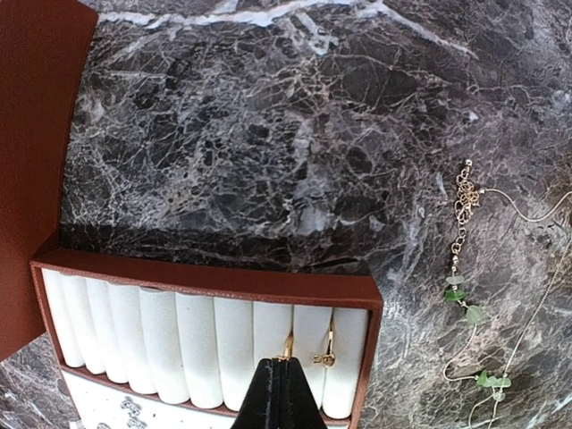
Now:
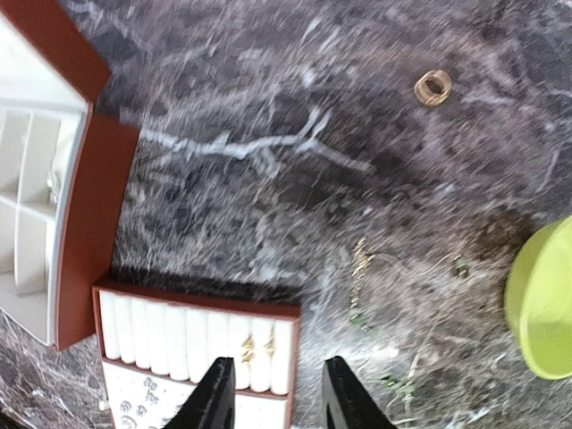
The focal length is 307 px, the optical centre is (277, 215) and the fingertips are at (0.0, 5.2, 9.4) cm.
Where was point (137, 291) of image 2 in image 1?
[93, 268]
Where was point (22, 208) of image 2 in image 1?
out of view
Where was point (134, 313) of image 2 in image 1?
[92, 300]
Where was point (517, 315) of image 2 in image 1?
out of view
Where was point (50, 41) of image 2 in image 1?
out of view
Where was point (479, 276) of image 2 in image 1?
out of view
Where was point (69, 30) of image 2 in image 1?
out of view
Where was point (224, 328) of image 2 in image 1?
[245, 323]
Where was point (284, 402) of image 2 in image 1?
[346, 427]
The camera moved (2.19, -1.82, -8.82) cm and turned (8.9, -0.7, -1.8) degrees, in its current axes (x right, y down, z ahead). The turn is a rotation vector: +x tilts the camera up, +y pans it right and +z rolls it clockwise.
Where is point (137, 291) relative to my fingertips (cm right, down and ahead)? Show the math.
In image 1: (93, 268)
Lens distortion: noticeable, but triangulation still works here
With the camera's turn undone = (93, 268) rotated by (-8.9, 0.7, 1.8) degrees = (89, 312)
Shift in x = 89 - 137 = -48 px
Pixels from centre = 89 - 277 = -188 px
Depth = (focal length * move right - pixels from centre * move ahead) / shift = (307 * 2.19 - (-188) * (-8.82)) / (-48) = (672.33 - 1658.16) / (-48) = -985.83 / (-48) = 20.5 cm
Right of the camera: about -10.3 cm
Down from the camera: about 5.7 cm
Offset = (right, down, depth) - fingertips = (-10.3, 5.7, 20.5) - (0.0, 5.2, 9.4) = (-10.3, 0.5, 11.1) cm
Between the fingers? no
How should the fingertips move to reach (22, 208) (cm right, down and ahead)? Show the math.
In image 1: out of view, so can't triangulate
Depth by eye: about 19.4 cm
Right of the camera: about -21.2 cm
Down from the camera: about -0.5 cm
Offset = (right, down, depth) - fingertips = (-21.2, -0.5, 19.4) - (0.0, 5.2, 9.4) = (-21.2, -5.7, 10.0) cm
Between the fingers? no
